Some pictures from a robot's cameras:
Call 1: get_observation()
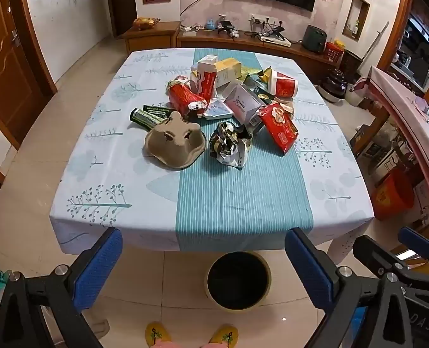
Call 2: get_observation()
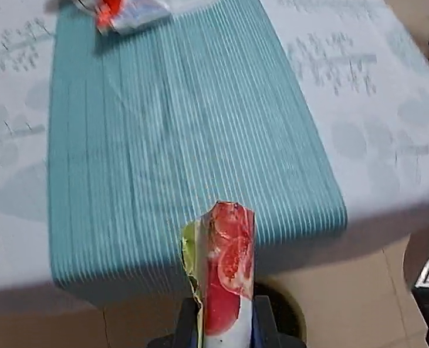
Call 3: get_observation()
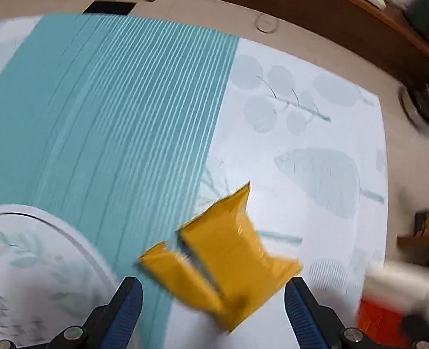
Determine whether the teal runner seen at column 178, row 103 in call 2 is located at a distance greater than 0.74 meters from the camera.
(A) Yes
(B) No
(B) No
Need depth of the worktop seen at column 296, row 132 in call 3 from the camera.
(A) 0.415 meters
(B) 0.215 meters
(B) 0.215 meters
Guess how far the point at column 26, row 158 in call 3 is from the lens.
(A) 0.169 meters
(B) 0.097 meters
(A) 0.169 meters
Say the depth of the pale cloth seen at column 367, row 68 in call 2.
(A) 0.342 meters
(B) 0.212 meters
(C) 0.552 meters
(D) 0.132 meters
(A) 0.342 meters
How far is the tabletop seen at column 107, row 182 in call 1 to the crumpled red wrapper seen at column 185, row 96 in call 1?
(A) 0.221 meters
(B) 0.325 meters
(A) 0.221 meters
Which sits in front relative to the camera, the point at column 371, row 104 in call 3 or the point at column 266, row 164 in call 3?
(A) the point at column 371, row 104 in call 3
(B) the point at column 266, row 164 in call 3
(B) the point at column 266, row 164 in call 3
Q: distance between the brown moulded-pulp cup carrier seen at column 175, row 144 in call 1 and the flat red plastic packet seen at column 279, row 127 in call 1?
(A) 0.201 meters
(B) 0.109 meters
(A) 0.201 meters
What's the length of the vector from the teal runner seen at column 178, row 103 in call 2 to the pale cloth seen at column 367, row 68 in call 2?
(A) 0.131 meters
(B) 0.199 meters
(B) 0.199 meters
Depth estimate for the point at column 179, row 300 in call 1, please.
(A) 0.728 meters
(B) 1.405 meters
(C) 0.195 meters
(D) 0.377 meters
(A) 0.728 meters
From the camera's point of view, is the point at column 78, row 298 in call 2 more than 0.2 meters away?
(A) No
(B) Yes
(B) Yes
